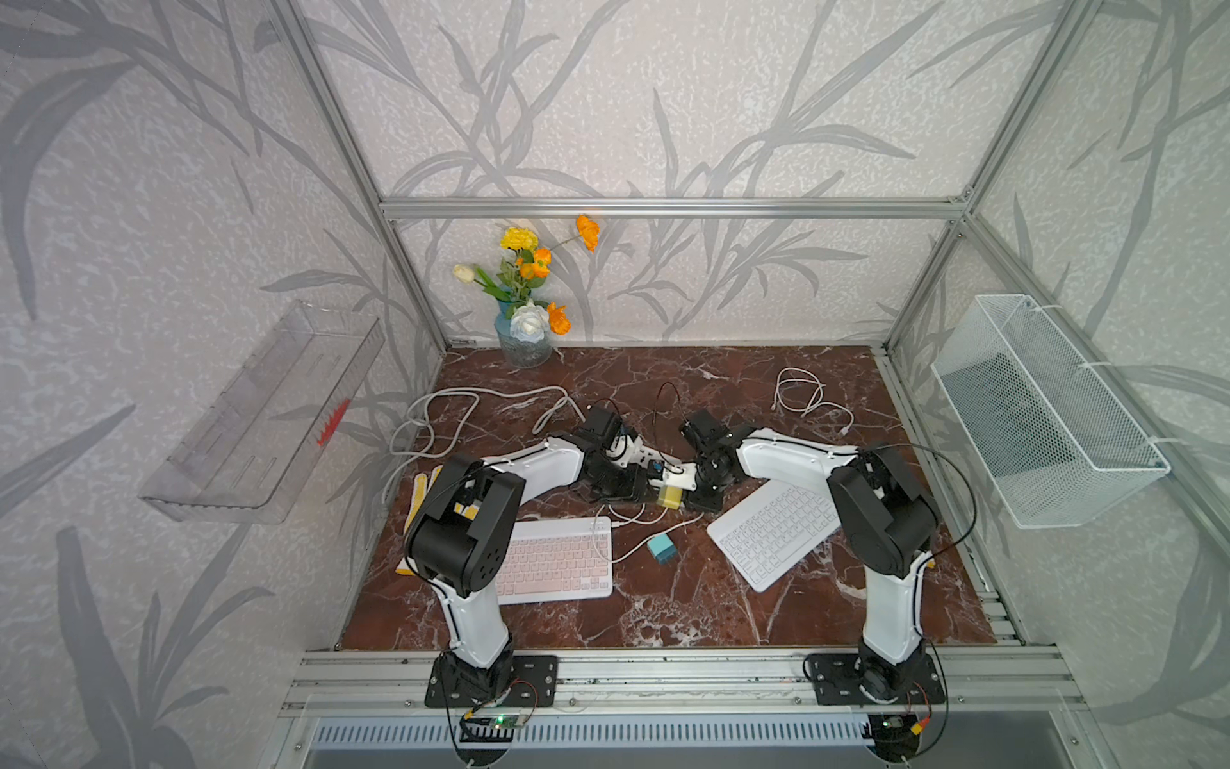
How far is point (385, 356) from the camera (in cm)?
103.0
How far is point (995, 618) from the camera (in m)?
0.84
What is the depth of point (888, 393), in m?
1.15
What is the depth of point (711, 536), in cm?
90.7
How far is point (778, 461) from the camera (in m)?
0.63
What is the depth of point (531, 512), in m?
0.94
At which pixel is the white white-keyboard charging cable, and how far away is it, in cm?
(796, 391), 114.2 cm
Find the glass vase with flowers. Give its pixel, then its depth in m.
(525, 325), 0.899 m
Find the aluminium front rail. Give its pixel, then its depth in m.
(318, 684), 0.761 m
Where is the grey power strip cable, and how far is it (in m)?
(521, 386), 1.149 m
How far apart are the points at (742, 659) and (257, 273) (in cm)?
96.0
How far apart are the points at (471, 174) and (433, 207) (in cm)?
10.3
